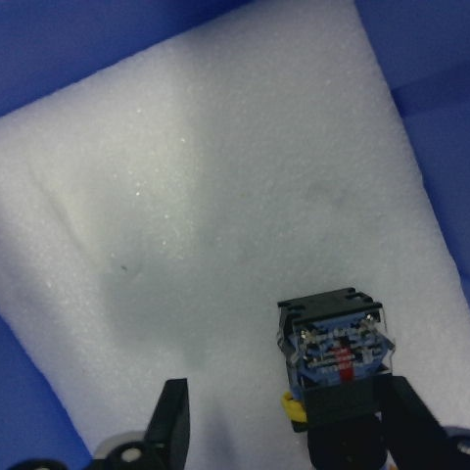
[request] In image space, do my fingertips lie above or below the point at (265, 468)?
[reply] Above
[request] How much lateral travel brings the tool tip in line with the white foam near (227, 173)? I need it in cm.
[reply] Left: 2.1 centimeters
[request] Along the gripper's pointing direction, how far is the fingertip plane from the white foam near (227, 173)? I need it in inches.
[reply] About 1.0 inches
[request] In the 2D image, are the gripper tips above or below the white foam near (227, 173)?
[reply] Below
